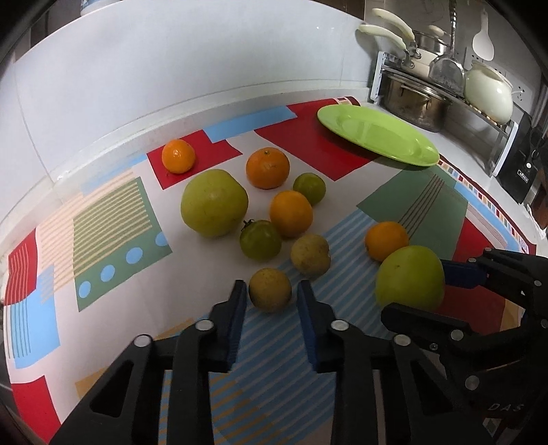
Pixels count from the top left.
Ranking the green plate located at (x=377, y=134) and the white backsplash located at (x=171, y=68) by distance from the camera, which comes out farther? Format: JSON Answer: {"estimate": "green plate"}
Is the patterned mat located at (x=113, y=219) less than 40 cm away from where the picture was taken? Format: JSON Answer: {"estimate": true}
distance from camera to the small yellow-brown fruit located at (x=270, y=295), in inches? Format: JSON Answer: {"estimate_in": 4.5}
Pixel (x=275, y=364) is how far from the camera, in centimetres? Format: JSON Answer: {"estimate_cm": 10.6}
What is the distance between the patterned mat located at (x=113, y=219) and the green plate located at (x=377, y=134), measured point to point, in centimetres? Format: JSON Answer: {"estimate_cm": 40.0}
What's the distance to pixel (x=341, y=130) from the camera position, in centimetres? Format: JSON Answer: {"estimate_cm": 27.9}
